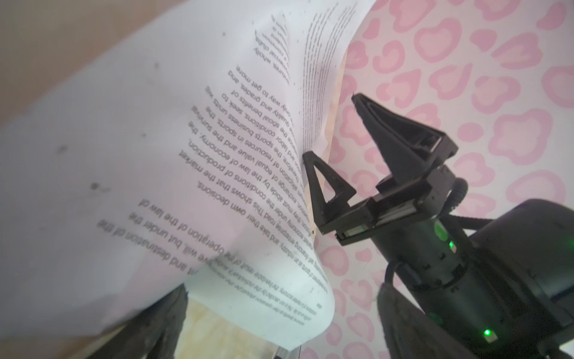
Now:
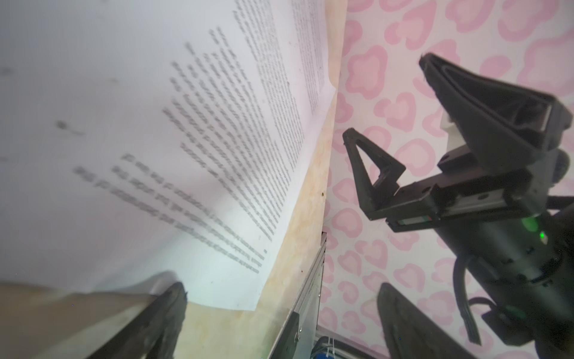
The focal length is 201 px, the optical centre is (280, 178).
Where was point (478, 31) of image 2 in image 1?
[456, 100]
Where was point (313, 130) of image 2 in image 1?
hidden
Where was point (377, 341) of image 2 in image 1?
out of view
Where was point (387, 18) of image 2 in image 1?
[378, 79]
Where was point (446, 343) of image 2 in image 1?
on the gripper
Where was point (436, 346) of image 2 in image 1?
on the gripper
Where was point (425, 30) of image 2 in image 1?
[411, 93]
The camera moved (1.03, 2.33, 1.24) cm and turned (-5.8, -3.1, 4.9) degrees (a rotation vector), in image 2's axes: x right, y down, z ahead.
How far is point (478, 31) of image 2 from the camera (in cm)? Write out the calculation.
Same point in image 1: (456, 100)
Lens distortion: small, but non-square pixels can throw off triangulation
Depth by eye ≈ 32.5 cm
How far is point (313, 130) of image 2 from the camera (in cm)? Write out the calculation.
Same point in image 1: hidden, so can't triangulate
Depth by eye ≈ 26.9 cm
